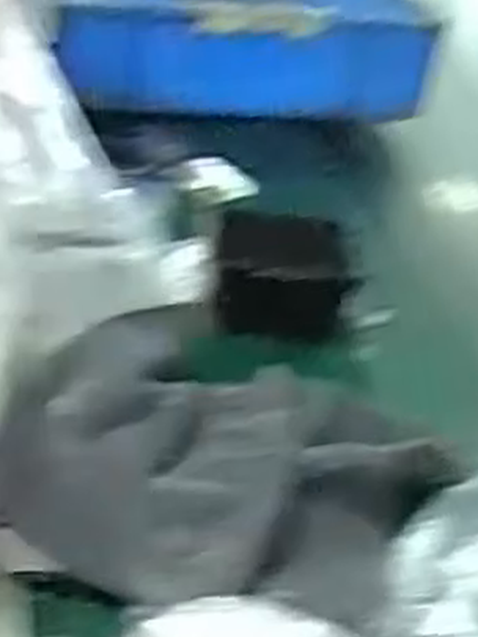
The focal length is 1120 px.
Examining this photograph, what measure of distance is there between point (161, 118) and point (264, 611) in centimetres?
73.4

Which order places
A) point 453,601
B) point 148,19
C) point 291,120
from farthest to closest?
point 291,120 > point 148,19 > point 453,601

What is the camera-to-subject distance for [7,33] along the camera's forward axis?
29.21 inches

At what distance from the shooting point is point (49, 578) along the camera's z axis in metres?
0.580

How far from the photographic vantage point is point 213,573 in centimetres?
59.6

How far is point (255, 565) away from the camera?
597 mm

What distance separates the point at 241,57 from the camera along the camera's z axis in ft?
3.826

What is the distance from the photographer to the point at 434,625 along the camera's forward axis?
0.566 m

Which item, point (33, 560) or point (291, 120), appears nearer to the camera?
point (33, 560)

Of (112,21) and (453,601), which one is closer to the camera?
(453,601)

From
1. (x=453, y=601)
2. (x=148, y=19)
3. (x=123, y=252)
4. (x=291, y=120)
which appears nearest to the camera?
(x=453, y=601)

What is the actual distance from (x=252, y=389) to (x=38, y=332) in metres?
0.134

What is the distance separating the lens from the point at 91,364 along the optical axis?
0.653 metres

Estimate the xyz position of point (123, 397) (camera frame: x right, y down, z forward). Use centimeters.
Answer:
(-6.8, 4.6, 65.2)

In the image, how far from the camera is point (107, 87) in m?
1.190

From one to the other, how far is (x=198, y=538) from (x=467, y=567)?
13.8cm

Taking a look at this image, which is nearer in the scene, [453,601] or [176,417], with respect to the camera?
[453,601]

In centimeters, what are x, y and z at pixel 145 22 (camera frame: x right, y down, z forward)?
(-9.5, -30.1, 112.5)

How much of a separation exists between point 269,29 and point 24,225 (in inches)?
21.67

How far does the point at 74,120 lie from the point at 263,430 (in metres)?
0.258

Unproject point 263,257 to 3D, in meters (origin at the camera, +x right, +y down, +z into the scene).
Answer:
(0.017, -0.045, 0.824)

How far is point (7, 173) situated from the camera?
658mm

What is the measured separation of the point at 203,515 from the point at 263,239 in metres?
0.292
